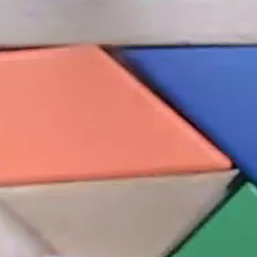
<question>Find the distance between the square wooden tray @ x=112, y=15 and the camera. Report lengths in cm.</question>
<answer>roughly 11.3 cm</answer>
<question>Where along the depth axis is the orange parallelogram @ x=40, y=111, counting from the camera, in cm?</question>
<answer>roughly 11.3 cm</answer>
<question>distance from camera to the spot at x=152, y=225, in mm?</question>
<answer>roughly 114 mm</answer>
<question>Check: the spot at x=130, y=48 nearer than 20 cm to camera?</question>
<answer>yes</answer>
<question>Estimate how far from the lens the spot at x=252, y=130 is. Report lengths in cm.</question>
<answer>roughly 11.0 cm</answer>
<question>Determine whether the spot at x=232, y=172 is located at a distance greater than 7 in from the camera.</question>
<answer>no</answer>
